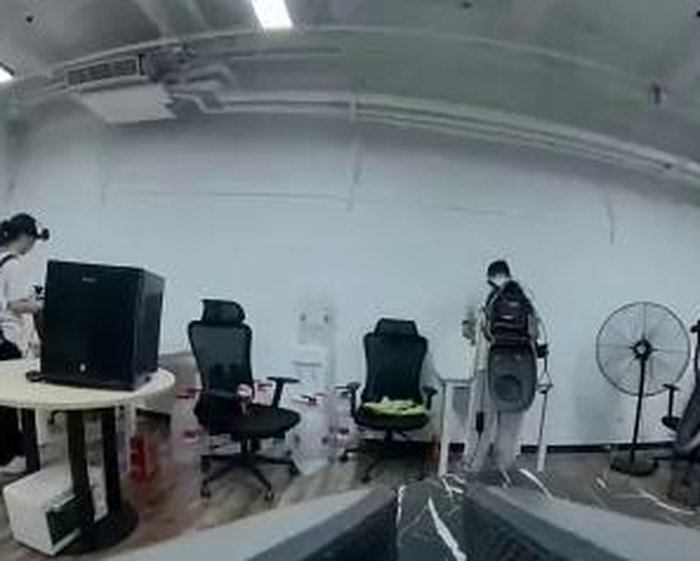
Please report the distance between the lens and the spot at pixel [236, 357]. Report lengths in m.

2.374 meters

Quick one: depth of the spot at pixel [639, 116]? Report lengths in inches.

103.6 inches

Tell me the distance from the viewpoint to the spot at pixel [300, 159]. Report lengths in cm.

318.0 centimeters

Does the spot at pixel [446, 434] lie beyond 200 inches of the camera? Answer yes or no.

No

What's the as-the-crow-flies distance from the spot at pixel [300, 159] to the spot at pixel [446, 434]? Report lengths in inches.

102.2 inches

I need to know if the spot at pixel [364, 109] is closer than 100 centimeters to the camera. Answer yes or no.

No

